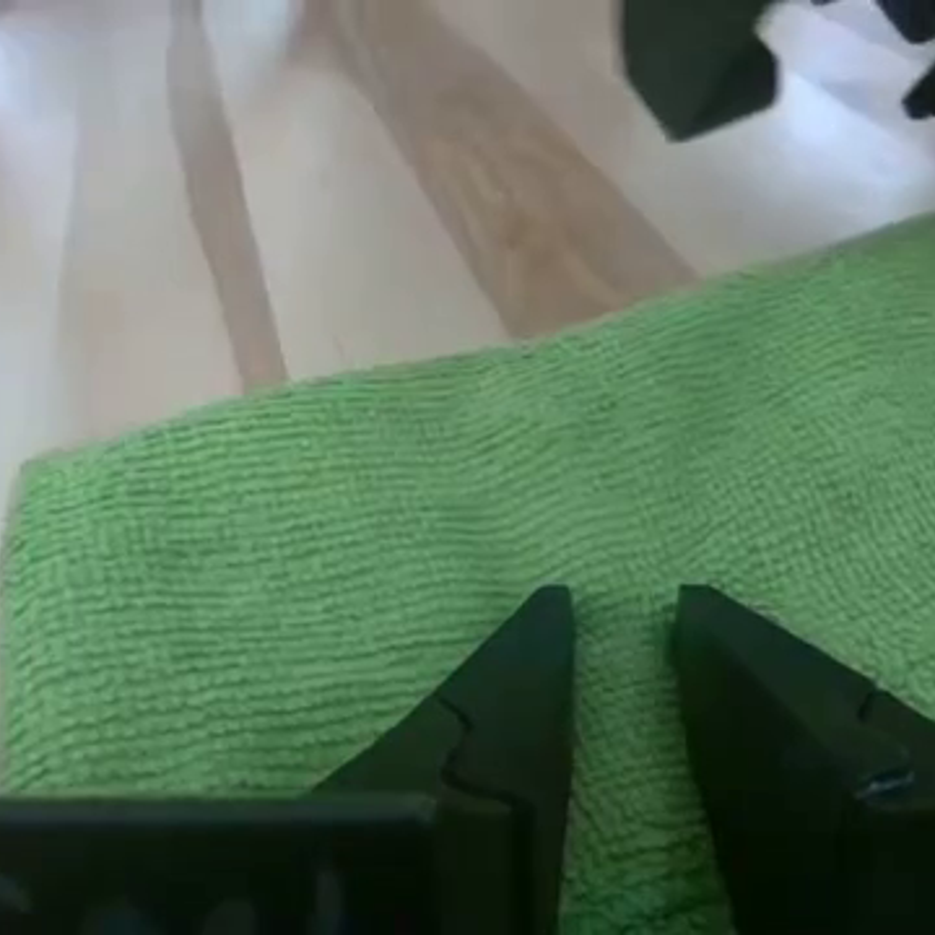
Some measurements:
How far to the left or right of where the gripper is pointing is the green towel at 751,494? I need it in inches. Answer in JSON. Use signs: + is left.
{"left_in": -0.7}

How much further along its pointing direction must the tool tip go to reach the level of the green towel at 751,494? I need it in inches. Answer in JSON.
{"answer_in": 0.4}

